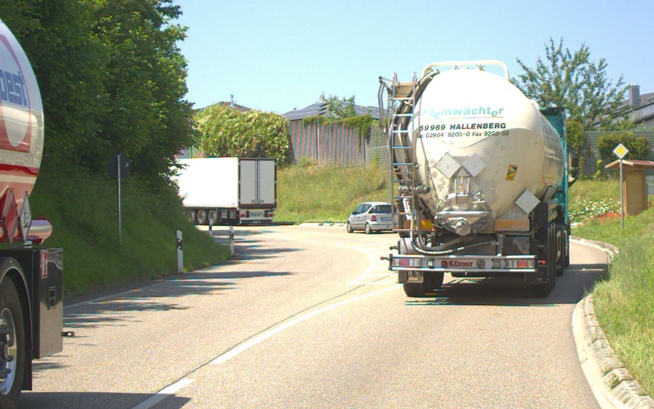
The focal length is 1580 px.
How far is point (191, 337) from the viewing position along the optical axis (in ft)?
61.2

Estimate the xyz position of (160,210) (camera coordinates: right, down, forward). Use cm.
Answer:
(-491, 17, 4659)

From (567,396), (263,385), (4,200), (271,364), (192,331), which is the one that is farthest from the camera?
(192,331)

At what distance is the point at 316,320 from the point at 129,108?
24.7 m

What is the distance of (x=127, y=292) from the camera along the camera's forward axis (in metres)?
28.3

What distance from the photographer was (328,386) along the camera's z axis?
531 inches

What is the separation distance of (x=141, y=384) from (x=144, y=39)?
1485 inches

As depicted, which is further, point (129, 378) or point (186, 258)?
point (186, 258)

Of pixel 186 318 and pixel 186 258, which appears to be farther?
pixel 186 258

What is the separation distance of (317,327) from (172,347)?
3520mm

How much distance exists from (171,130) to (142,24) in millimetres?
3844

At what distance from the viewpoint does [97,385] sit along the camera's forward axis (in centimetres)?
1358

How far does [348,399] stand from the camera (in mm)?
12592

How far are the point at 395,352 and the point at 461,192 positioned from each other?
26.6 ft

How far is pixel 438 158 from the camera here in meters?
24.7

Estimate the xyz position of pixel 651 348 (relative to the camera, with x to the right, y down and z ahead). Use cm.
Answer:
(284, 125, 1387)

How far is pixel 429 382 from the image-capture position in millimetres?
13799

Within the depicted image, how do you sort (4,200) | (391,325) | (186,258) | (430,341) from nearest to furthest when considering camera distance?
(4,200) → (430,341) → (391,325) → (186,258)

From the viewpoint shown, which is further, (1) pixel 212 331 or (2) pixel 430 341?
(1) pixel 212 331

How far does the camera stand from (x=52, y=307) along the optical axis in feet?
38.9

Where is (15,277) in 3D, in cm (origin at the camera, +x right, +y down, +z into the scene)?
(-215, 50, 1094)

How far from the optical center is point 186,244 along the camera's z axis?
44207 millimetres

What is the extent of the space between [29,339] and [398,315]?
1153cm
